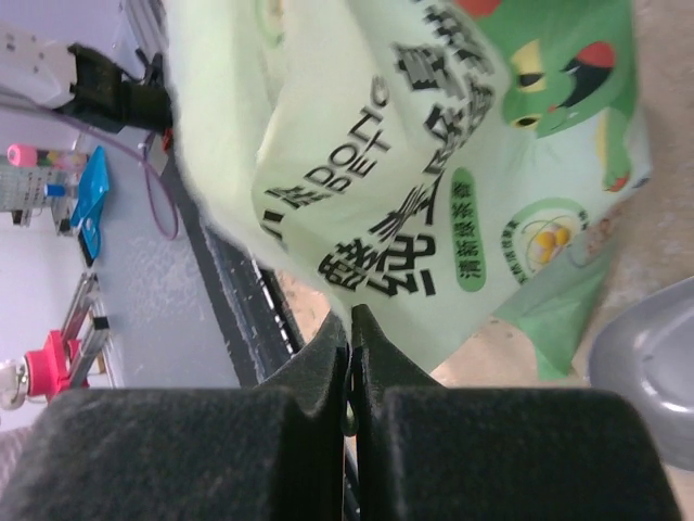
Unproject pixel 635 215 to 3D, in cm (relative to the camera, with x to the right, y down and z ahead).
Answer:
(15.7, -2.8, 23.5)

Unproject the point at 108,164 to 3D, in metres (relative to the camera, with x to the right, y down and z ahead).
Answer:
(-0.478, -0.198, 0.821)

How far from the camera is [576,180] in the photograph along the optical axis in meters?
0.179

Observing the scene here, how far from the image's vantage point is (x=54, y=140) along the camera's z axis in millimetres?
864

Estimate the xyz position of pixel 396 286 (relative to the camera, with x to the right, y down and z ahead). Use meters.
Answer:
(0.015, 0.007, 0.152)

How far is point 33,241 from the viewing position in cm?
220.8

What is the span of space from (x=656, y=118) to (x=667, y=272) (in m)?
0.083

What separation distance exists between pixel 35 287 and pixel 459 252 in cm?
265.8

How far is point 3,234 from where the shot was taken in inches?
83.55

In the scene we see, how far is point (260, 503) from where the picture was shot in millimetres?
30

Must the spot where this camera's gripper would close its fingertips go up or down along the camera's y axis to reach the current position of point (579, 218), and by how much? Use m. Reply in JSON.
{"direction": "up", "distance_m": 0.036}

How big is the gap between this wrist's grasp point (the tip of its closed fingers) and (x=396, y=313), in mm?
16

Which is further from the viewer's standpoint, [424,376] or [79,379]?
[79,379]

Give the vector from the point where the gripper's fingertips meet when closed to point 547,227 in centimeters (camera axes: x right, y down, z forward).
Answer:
(8.3, -3.2, 3.1)

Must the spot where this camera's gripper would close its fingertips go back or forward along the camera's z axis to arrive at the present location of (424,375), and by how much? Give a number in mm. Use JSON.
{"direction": "back", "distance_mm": 63}

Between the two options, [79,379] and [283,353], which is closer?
[283,353]

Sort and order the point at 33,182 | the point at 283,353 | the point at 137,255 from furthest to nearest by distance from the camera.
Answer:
the point at 33,182
the point at 137,255
the point at 283,353

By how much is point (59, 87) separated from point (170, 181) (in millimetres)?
184

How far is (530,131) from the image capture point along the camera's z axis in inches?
6.98

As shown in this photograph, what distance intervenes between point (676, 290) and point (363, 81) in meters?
0.214

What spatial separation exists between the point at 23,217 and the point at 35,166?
877 millimetres

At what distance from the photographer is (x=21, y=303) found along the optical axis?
2.153 m

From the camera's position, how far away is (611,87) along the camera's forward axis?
0.173m

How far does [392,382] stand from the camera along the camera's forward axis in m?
0.082

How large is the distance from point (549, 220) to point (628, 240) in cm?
9.2

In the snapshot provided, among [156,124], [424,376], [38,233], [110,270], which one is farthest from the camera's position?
[38,233]

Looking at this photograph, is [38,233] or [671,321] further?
[38,233]
